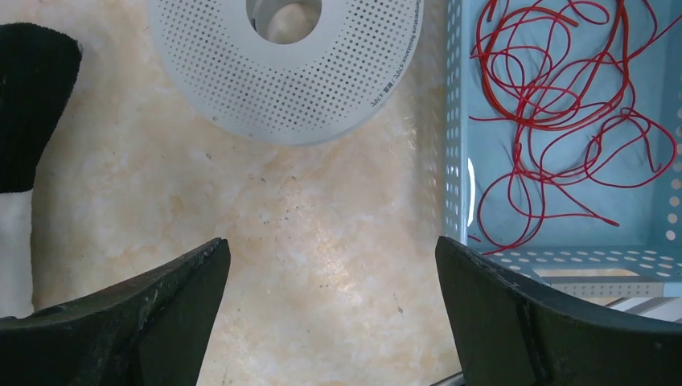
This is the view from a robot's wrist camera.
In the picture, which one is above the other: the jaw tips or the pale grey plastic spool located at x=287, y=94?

the pale grey plastic spool located at x=287, y=94

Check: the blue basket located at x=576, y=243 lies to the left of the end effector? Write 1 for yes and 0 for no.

0

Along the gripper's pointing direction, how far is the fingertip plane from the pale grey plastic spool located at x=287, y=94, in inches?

5.5

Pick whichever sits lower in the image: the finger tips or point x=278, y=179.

the finger tips

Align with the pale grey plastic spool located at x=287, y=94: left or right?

left

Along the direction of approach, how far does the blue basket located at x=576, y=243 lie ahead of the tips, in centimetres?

9.4

